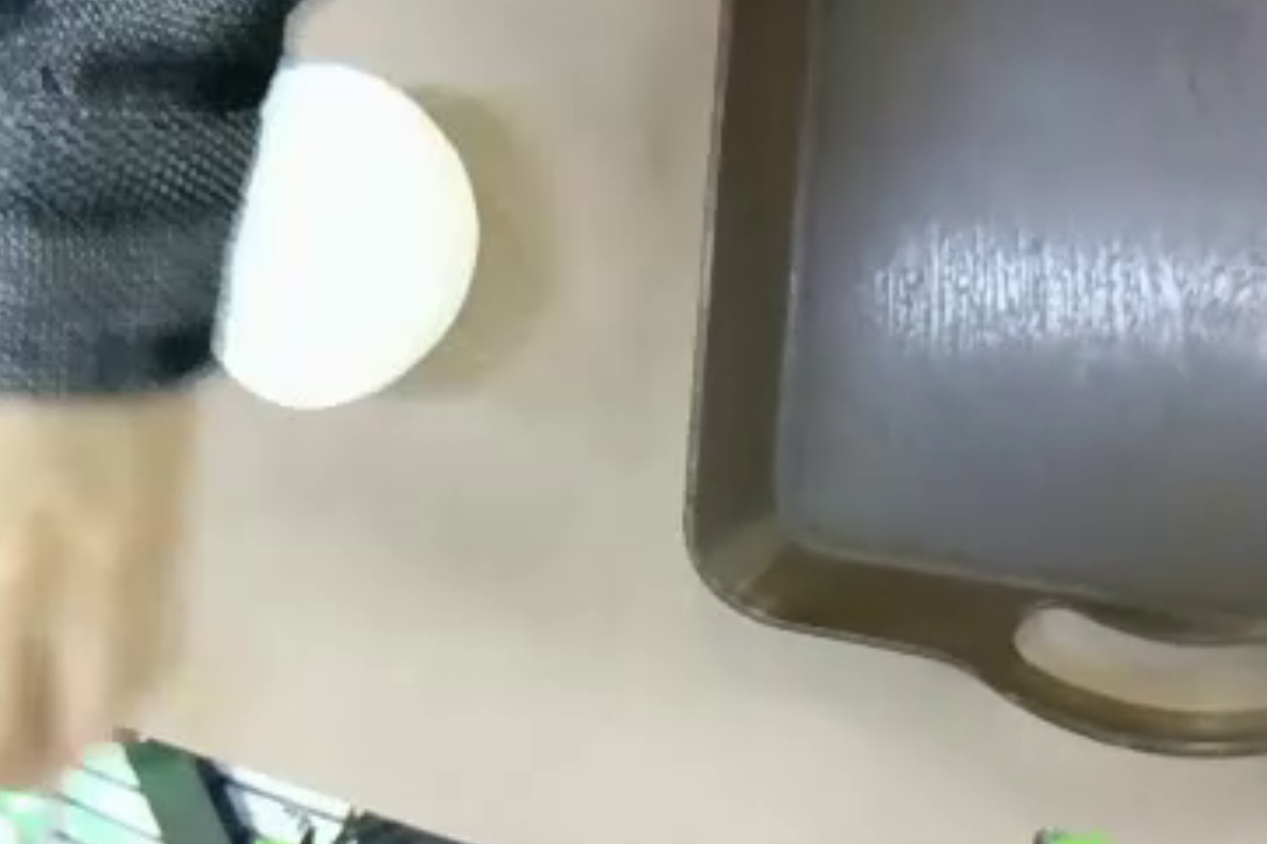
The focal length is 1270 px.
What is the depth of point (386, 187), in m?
0.386
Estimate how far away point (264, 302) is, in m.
0.412
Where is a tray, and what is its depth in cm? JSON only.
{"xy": [1209, 243], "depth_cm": 32.7}
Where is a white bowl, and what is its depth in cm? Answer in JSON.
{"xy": [358, 225], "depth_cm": 39.2}
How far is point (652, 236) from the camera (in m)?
0.401
